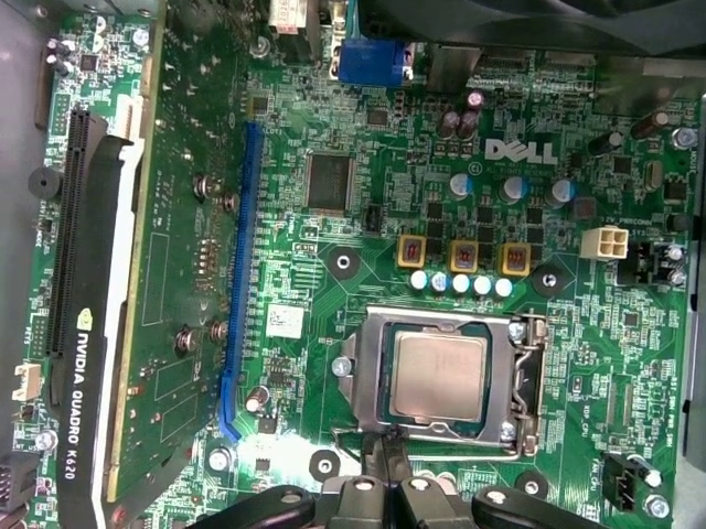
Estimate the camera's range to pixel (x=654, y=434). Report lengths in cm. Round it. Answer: Around 16 cm.
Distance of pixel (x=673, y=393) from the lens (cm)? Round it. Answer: Somewhere near 16 cm.
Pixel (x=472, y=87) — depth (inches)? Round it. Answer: I'd estimate 6 in.
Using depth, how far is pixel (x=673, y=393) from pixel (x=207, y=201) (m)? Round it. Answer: About 0.17 m apart.
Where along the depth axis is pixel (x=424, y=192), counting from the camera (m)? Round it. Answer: That's 0.16 m.
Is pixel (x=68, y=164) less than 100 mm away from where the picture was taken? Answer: no
